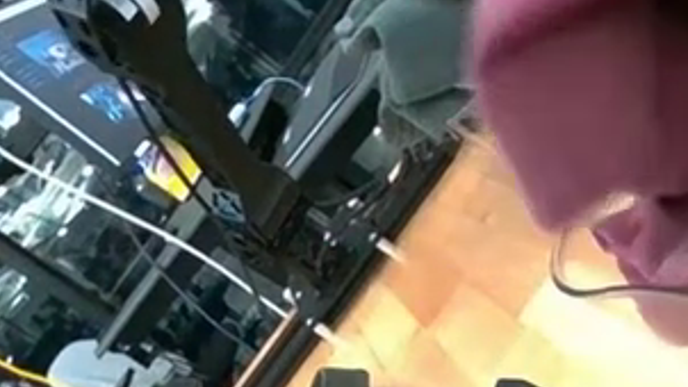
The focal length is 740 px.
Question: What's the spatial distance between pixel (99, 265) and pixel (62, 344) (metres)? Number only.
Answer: 2.01

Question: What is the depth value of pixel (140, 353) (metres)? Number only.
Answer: 1.48

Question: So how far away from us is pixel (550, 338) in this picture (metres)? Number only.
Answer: 0.44

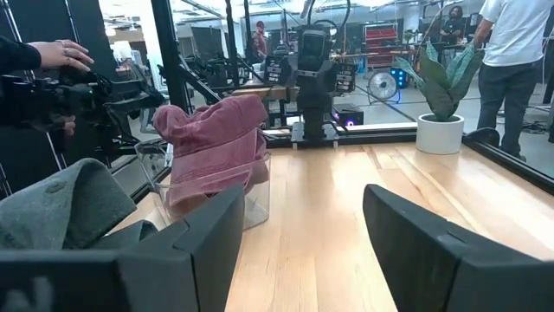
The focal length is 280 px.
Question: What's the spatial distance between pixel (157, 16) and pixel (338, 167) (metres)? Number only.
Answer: 0.56

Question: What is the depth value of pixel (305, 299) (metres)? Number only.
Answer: 0.30

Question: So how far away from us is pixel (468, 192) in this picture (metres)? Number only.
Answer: 0.48

